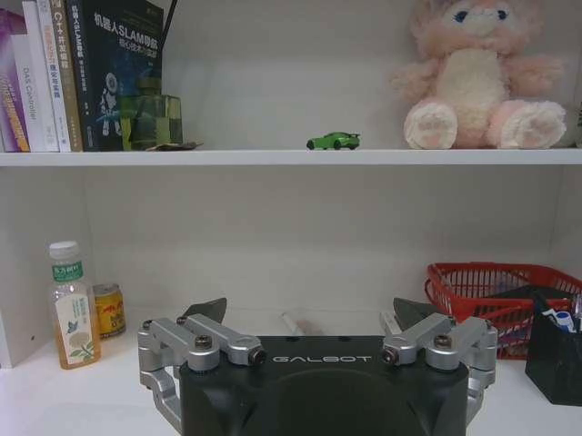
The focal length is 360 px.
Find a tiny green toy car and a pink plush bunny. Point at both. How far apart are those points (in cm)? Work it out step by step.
Tiny green toy car: at (334, 140), depth ≈ 49.7 cm
Pink plush bunny: at (481, 76), depth ≈ 52.8 cm
Offset in the image plane ≈ 24.6 cm
Depth offset = 52.8 − 49.7 = 3.1 cm
Straight-line distance = √(offset in the image plane² + depth offset²) = √(24.6² + 3.1²) = 24.8 cm
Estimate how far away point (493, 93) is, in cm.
52.3
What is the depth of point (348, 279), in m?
0.752
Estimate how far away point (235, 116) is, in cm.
69.8
